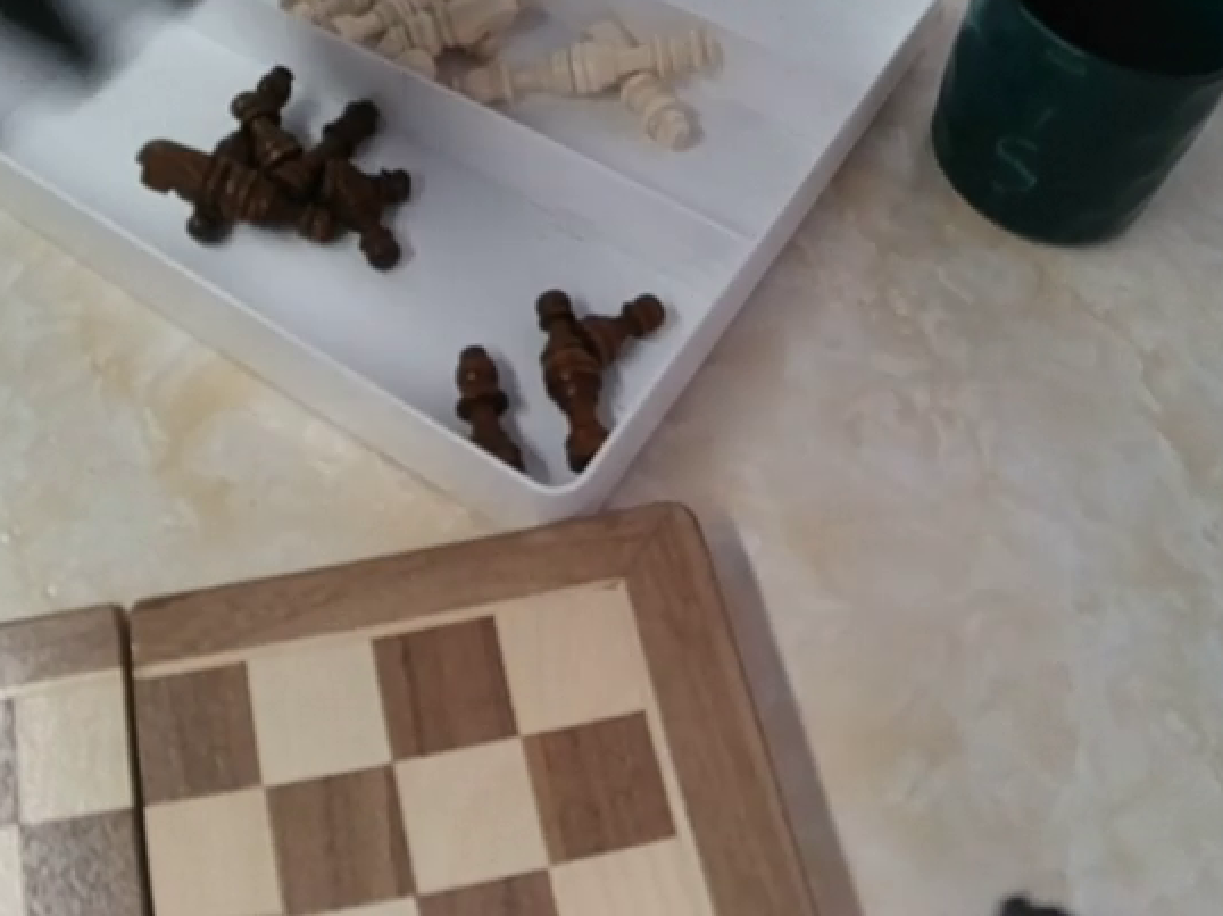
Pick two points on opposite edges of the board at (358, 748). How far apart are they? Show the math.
Actual size ≈ 14.3 cm
Opposite edges: (139, 771), (750, 709)
Size in pixels = √((750 − 139)² + (771 − 709)²) = 614 px
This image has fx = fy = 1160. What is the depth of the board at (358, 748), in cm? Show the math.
Distance from the camera = focal length × actual size / size in pixels = 1160 × 14.3 / 614 = 27.0 cm
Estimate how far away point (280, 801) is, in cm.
24.7
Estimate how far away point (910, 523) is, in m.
0.325
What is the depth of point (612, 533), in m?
0.290
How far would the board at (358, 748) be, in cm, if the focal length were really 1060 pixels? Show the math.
Distance from the camera = focal length × actual size / size in pixels = 1060 × 14.3 / 614 = 24.7 cm
